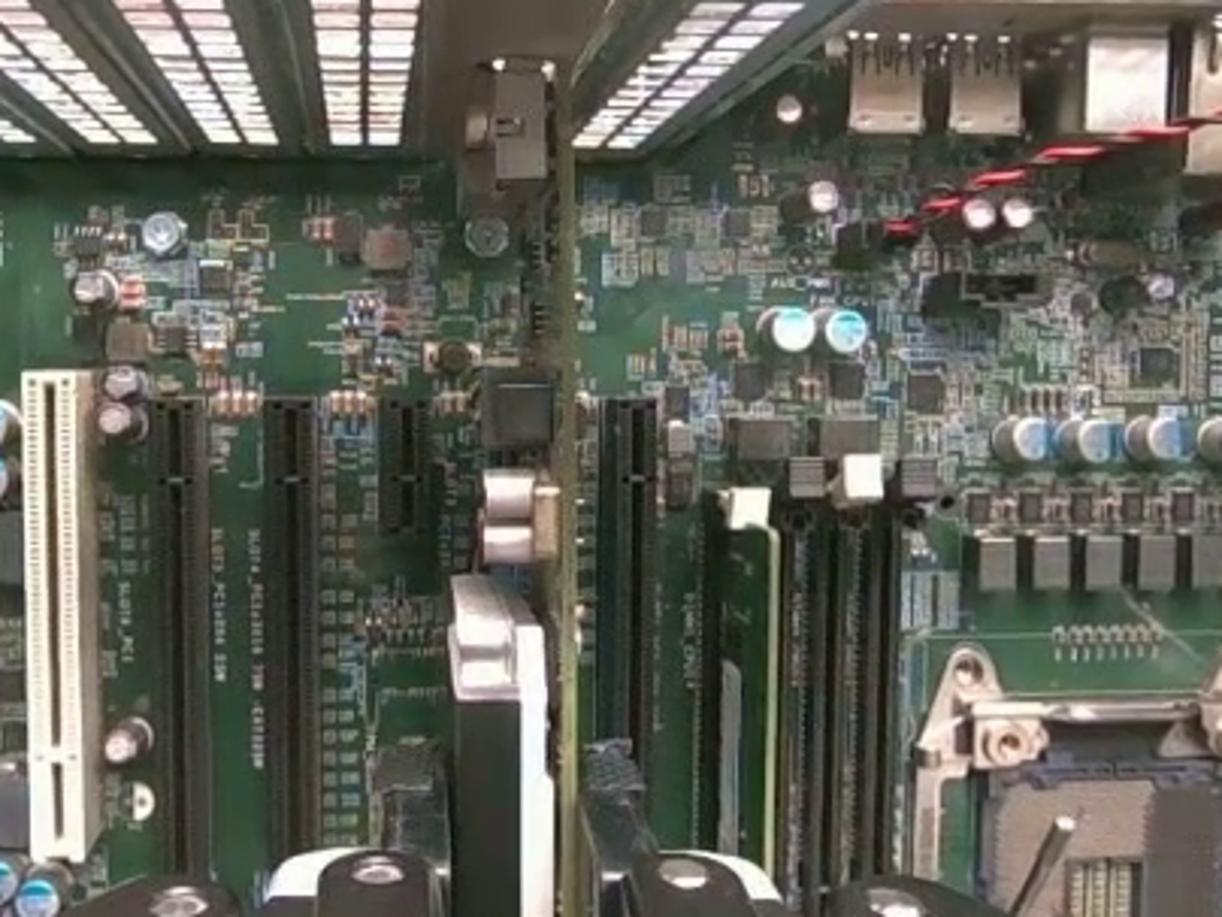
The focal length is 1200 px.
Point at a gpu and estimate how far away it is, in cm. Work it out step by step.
Pixel: (500, 842)
Endpoints: (451, 838), (551, 837)
Span in pixels = √((551 − 451)² + (838 − 837)²) = 100 px
Real span ≈ 1.1 cm
Depth = focal length × real span ÷ span in pixels = 1200 × 1.1 ÷ 100 = 13.2 cm
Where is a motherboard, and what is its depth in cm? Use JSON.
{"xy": [288, 603], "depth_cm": 21.9}
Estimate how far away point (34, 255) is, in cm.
21.4
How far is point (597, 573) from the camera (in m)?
0.221
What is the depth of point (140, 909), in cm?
10.1
